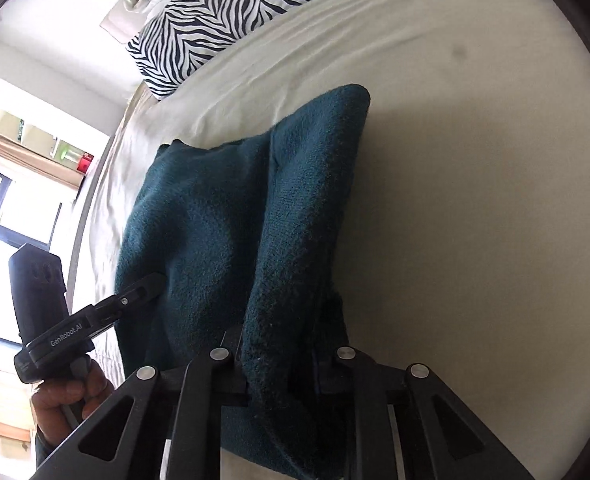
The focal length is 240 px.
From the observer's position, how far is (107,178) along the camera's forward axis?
0.692 meters

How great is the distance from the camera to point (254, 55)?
37.2 cm

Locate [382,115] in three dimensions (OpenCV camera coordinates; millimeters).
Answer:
(77, -108, 185)

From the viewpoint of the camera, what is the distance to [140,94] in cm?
102.6

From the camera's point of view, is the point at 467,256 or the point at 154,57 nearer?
the point at 467,256

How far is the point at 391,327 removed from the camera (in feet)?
0.445

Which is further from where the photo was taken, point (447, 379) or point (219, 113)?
point (219, 113)

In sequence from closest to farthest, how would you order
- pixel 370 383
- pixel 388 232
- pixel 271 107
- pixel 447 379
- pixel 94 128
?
pixel 370 383 < pixel 447 379 < pixel 388 232 < pixel 271 107 < pixel 94 128

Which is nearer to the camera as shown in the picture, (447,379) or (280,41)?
(447,379)

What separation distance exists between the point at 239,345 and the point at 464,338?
0.125m

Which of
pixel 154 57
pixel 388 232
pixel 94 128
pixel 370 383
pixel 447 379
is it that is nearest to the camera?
pixel 370 383

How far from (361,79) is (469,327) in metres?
0.241

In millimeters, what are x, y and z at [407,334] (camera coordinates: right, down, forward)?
(68, 57, 130)

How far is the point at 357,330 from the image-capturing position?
0.476ft

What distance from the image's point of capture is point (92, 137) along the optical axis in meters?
1.599

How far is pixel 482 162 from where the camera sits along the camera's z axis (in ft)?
0.427

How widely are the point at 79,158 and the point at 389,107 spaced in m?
2.961

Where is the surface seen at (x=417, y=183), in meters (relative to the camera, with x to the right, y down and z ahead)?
(0.086, -0.040, 0.155)

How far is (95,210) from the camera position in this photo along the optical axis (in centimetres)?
66.5

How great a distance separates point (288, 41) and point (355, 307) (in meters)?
0.424

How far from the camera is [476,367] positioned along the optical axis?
10.0cm

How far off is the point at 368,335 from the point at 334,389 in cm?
8.3

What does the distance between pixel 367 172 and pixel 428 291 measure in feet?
0.317
